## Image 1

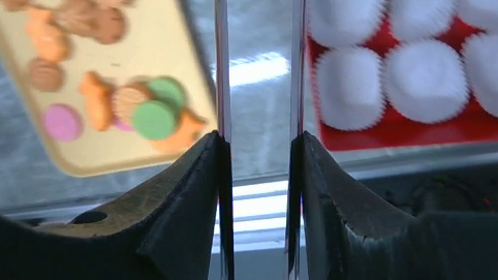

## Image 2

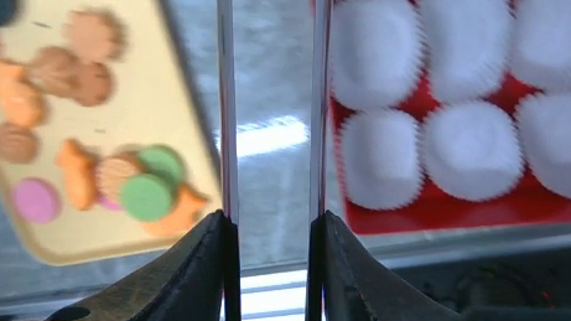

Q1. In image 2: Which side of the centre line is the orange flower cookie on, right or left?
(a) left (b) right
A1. a

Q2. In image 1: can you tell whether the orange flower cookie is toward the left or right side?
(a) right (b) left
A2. b

